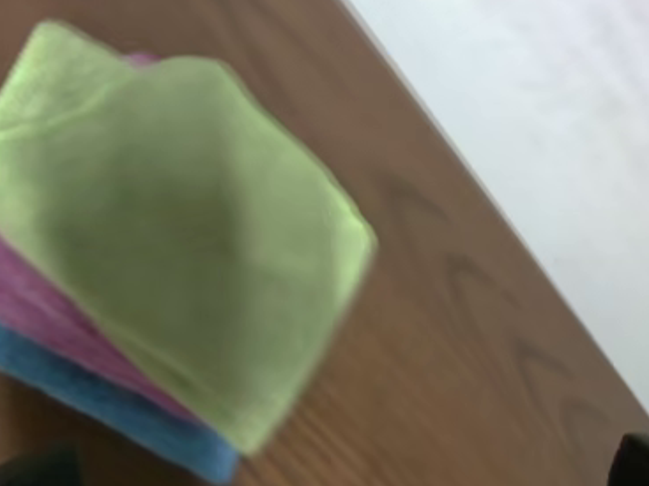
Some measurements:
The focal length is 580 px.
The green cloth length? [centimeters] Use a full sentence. The span of the green cloth along its longest direction is 17.2 centimeters.
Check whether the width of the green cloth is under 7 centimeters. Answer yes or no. No.
